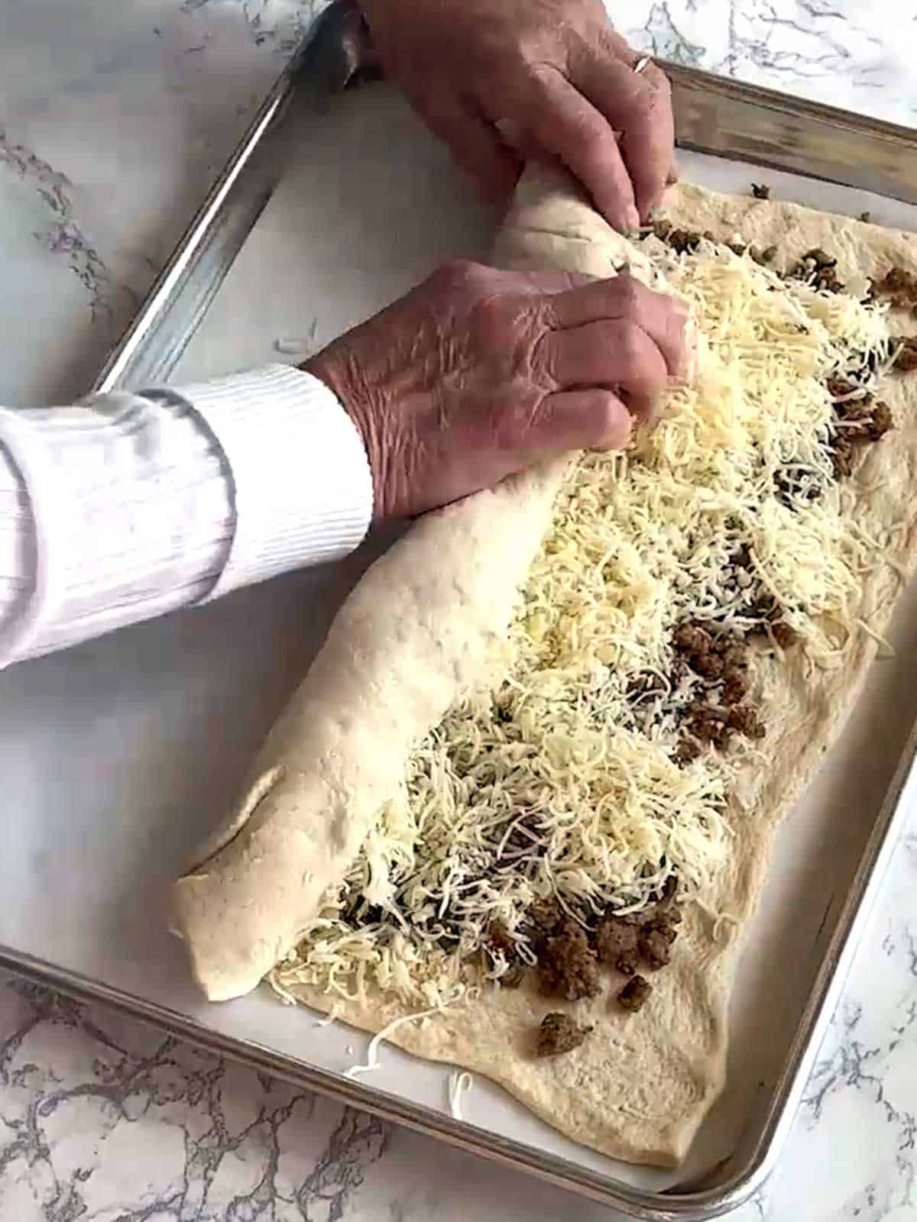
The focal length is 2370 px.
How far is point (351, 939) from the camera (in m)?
0.933
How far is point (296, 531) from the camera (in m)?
0.962
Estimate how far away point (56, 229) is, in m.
1.170
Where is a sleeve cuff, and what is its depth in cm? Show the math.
Pixel: (285, 470)
Edges: (263, 370), (307, 564)
Span in the image = sqrt((307 - 263)**2 + (564 - 370)**2) = 199 px
True span ~ 8.0 cm
Distance from the camera = focal length * true span / span in the image = 2370 * 8.0 / 199 = 95.3 cm
